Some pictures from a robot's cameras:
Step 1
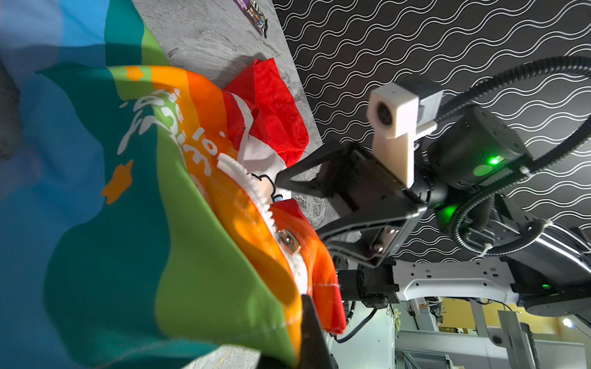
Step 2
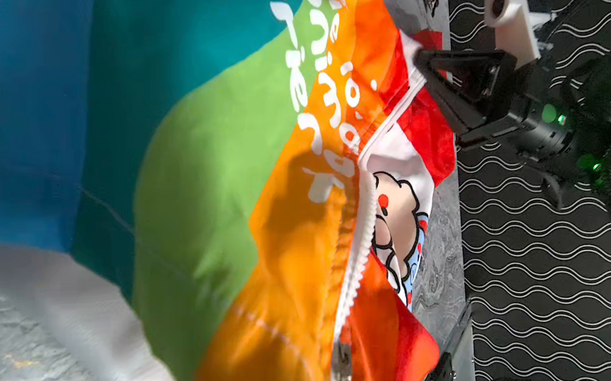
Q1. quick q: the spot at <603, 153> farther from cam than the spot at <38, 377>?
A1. Yep

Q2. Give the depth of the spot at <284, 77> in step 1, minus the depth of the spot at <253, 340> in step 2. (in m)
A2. 0.494 m

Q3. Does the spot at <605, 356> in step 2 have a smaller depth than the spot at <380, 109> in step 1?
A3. Nope

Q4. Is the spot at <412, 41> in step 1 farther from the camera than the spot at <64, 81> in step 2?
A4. Yep

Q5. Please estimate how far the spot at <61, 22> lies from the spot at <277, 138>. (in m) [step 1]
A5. 0.301 m

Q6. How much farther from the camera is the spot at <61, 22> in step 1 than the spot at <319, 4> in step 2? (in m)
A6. 0.028 m

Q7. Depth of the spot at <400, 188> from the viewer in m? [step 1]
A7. 0.208 m

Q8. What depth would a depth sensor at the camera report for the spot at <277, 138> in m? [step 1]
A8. 0.440 m

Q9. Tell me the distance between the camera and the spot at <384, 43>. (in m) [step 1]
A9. 0.580 m

